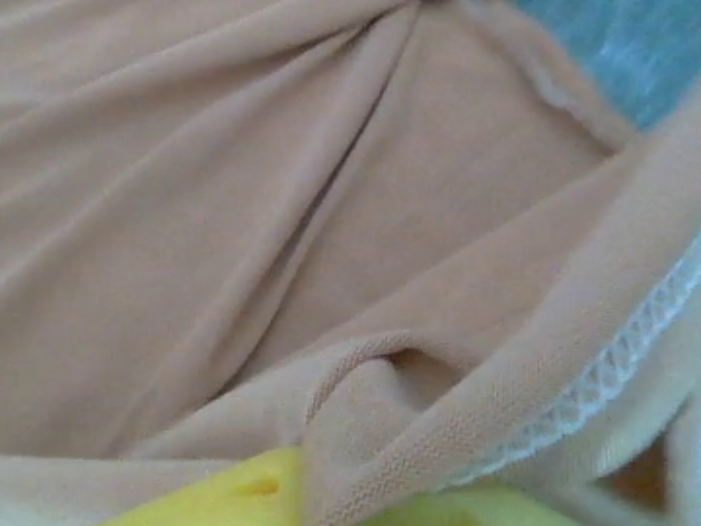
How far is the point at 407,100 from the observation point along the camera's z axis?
1.045 feet

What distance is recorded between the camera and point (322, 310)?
0.950ft

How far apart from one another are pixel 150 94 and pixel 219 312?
0.103 m

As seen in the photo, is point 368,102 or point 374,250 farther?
point 368,102

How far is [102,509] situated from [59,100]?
0.167m

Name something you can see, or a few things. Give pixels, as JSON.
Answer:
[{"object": "hem", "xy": [629, 318]}]

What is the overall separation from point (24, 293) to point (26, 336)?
1.7 cm

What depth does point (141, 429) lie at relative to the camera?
276mm

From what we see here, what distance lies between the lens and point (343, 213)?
30.2 cm

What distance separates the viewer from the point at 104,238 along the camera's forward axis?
300 mm

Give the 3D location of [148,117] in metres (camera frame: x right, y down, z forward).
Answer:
(-0.086, -0.062, 0.318)

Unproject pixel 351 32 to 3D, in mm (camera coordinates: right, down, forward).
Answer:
(0, -102, 329)

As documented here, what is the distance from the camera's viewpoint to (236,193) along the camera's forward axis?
30.5 cm

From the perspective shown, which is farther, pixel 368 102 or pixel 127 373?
pixel 368 102

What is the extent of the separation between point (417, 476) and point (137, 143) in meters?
0.266

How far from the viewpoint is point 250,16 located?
0.330 m

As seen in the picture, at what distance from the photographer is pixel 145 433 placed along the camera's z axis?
0.275 metres
